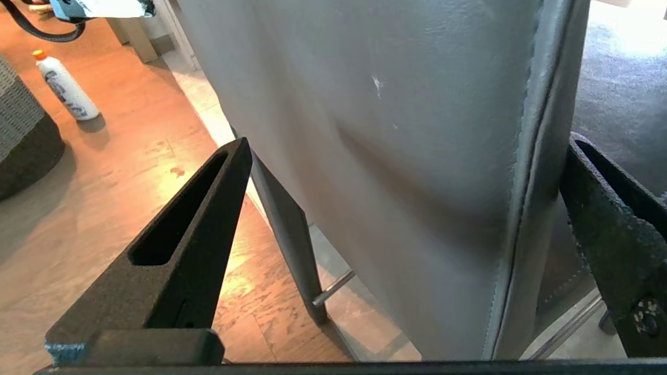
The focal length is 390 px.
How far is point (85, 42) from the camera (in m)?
1.952
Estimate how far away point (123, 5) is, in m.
0.281
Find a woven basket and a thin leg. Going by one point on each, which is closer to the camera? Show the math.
Woven basket: pixel (23, 146), depth ≈ 117.2 cm
Thin leg: pixel (286, 216), depth ≈ 53.4 cm
Depths: 53.4 < 117.2
Answer: thin leg
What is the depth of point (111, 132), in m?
1.341
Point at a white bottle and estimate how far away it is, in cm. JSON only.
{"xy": [61, 81], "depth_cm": 131.6}
